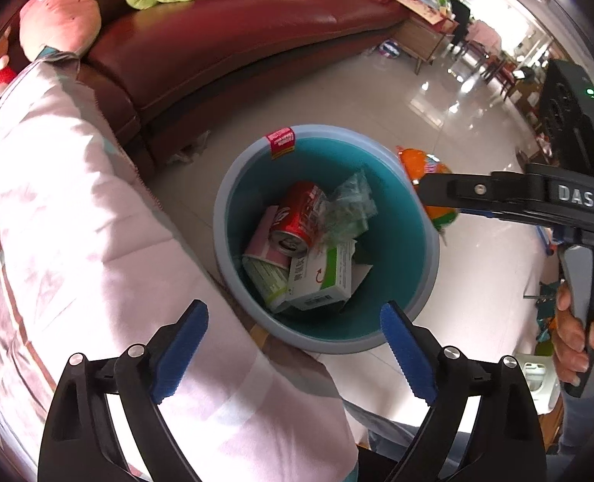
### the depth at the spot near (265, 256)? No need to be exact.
I'd estimate 31 cm.

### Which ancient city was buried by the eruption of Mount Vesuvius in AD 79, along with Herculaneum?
Pompeii

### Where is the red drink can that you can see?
Inside the round bin

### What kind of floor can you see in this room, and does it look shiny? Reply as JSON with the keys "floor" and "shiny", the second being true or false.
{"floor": "pale tiles", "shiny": true}

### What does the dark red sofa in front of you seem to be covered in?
Leather or imitation leather

